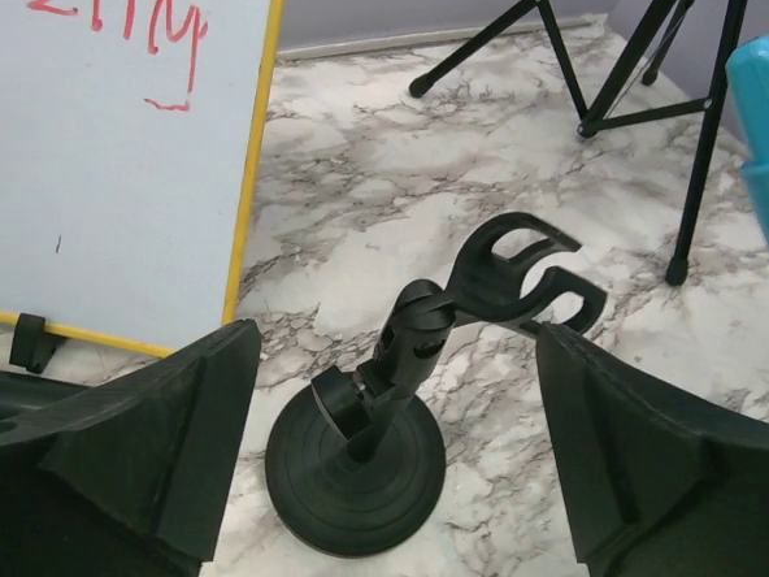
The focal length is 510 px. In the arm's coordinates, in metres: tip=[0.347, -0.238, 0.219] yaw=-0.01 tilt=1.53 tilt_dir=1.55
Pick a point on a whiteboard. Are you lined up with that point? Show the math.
Whiteboard: pixel (131, 53)
Where the gripper would land if lowered straight down: (365, 421)
Error right in the image ≈ -0.137 m
Error up in the image ≈ 0.172 m
Image right, in the arm's axes = (cos(yaw), sin(yaw)) = (cos(-0.01), sin(-0.01)) = (1.000, -0.010)
Image up, in the arm's axes = (-sin(yaw), cos(yaw)) = (0.010, 1.000)
Move = error right · image right + error up · image up = -0.137 · (1.000, -0.010) + 0.172 · (0.010, 1.000) = (-0.135, 0.173) m
Goal = tip + move = (0.347, -0.238) + (-0.135, 0.173) = (0.212, -0.065) m
Distance to move = √((-0.135)² + 0.173²) = 0.219 m
Lined up (within 0.02 m)? 0.219 ≥ 0.02, so no
